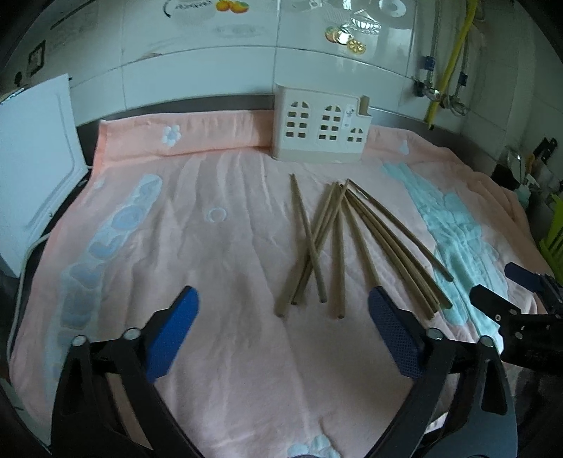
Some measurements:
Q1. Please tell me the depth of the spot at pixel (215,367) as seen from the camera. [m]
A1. Roughly 0.138 m.

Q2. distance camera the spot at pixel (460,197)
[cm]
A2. Roughly 38.6 cm.

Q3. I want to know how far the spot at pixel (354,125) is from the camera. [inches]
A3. Roughly 14.5 in.

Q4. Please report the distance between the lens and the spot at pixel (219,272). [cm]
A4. Roughly 20.5 cm.

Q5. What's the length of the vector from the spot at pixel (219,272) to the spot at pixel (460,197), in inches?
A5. Roughly 20.9 in.

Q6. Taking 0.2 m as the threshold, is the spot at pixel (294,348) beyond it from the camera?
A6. No.

